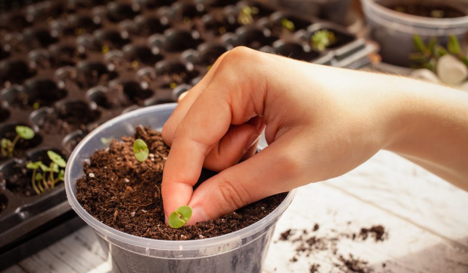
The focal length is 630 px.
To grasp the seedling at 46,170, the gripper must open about two centimetres.
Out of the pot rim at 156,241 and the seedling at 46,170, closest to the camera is the pot rim.
